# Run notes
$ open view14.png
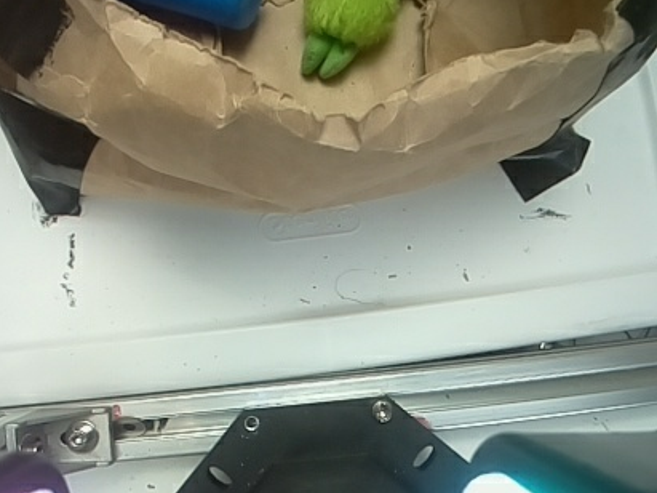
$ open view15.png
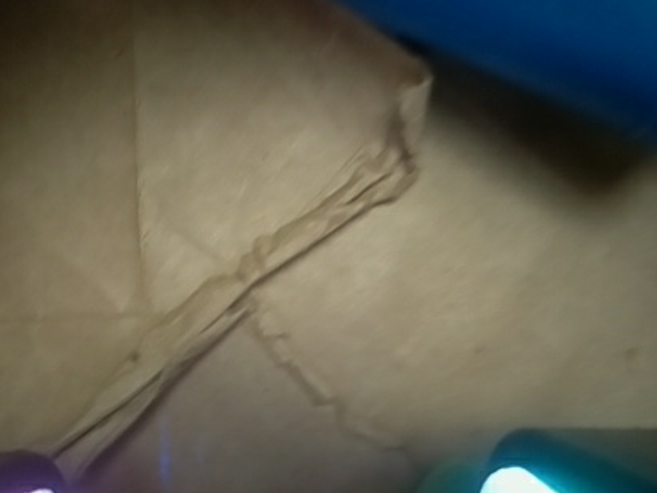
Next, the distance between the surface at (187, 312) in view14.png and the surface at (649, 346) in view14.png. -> about 0.226 meters
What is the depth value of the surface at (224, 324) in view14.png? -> about 0.250 meters
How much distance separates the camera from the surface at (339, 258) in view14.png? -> about 0.261 meters
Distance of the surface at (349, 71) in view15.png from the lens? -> about 0.108 meters
